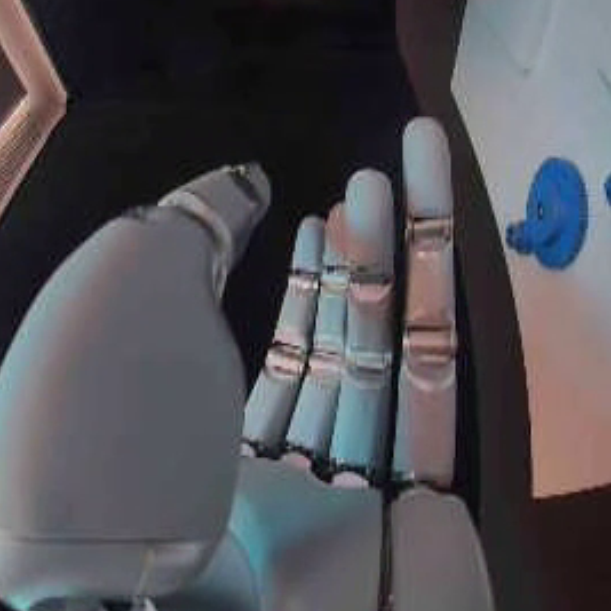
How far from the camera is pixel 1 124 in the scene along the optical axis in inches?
30.23

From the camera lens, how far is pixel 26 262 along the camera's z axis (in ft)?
2.537

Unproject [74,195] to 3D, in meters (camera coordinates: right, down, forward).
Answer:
(-0.803, -0.311, 0.846)

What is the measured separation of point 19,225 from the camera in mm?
823

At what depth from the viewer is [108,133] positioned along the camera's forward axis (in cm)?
92.9

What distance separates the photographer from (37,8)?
0.697 metres

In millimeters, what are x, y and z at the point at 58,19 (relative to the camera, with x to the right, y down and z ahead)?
(-955, -965, 756)

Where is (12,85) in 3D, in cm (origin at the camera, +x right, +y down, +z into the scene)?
(-121.5, -77.2, 76.7)

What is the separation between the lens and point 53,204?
33.16 inches

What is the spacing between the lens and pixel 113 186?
0.842 metres

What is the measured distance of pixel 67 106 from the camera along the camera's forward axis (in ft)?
3.399

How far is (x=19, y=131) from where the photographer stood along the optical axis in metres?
0.844
